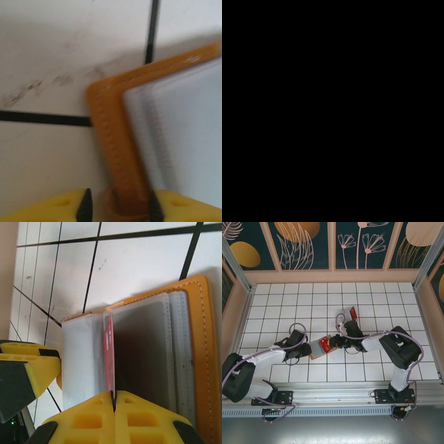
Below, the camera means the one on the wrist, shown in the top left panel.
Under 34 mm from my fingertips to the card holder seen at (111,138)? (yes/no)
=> yes
